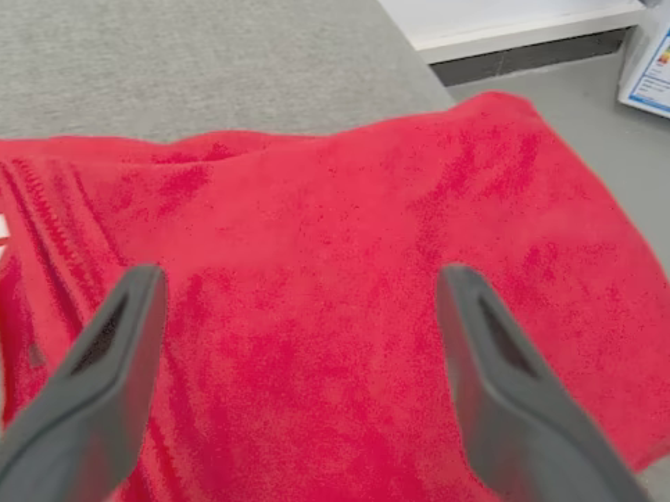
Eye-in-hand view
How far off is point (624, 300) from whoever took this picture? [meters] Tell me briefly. Maybe 0.202 m.
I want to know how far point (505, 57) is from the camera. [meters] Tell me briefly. Estimated at 0.849 m.
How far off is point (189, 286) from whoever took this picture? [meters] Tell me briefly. Its depth is about 0.181 m.
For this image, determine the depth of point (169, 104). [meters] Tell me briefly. About 0.272 m from the camera.
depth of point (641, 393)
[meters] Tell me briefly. Around 0.191 m.
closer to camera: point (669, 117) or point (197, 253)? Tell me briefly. It's point (197, 253).
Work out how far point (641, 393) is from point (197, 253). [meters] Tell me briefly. About 0.129 m.
